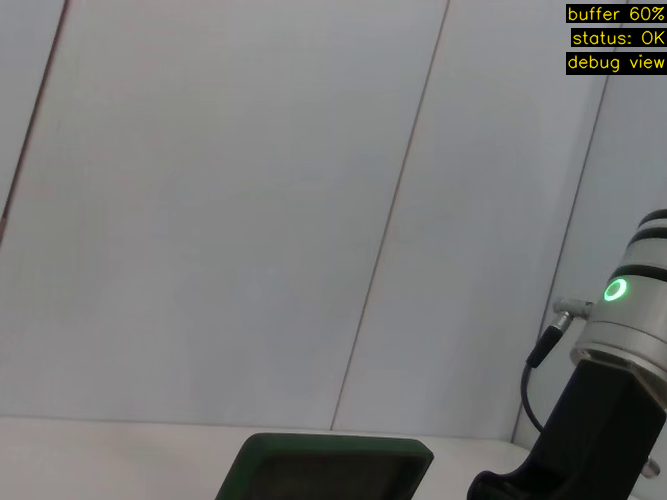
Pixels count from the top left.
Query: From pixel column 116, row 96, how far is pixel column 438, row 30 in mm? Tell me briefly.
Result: About 380mm apart.
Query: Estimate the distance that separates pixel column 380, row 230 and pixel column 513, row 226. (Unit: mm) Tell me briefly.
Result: The distance is about 241mm.
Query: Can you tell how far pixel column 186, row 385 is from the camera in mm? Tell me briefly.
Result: Depth: 612mm.
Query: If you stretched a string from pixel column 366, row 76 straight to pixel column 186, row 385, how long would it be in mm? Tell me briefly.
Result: Straight line: 367mm.
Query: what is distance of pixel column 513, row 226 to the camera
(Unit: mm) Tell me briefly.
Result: The camera is 870mm from pixel column 513, row 226.
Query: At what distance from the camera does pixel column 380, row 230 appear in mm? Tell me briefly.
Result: Depth: 726mm.
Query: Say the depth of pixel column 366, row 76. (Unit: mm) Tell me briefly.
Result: About 674mm.
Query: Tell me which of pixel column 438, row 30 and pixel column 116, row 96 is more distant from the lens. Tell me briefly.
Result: Pixel column 438, row 30 lies farther out.
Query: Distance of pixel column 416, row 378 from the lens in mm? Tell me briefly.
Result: That's 813mm.
